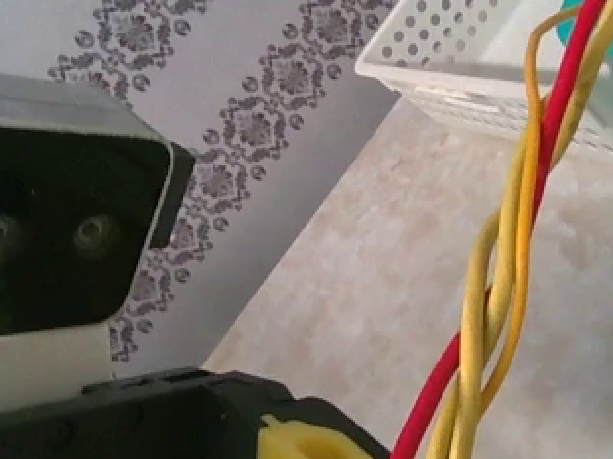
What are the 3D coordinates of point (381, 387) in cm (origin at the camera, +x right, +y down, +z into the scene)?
(4.7, 9.9, 48.0)

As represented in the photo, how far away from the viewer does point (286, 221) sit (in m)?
0.76

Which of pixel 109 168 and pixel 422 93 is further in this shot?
pixel 422 93

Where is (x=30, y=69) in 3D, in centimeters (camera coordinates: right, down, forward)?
(-22.0, -12.7, 65.0)

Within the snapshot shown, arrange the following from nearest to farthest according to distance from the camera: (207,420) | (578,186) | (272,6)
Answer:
(207,420) → (578,186) → (272,6)

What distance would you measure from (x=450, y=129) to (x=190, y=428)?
46.1cm

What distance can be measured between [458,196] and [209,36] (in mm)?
285

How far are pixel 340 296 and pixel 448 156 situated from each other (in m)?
0.13

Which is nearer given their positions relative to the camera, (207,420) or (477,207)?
(207,420)

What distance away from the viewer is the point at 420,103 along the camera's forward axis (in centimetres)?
58.8

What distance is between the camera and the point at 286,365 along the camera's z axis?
0.58 metres

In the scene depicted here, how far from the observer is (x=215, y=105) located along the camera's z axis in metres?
0.71

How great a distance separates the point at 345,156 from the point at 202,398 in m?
0.60

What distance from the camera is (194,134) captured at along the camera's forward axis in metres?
0.71

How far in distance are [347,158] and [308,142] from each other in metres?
0.04

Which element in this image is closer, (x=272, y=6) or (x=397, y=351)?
(x=397, y=351)

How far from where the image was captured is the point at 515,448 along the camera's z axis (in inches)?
14.58

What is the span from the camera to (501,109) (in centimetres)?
46.3

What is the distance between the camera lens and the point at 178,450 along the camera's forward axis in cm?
17.2

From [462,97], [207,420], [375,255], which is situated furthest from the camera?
[375,255]

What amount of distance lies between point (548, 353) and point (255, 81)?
418 mm

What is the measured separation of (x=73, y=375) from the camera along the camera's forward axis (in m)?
0.17

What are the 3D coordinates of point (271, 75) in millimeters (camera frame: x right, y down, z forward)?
(-31, -139, 720)
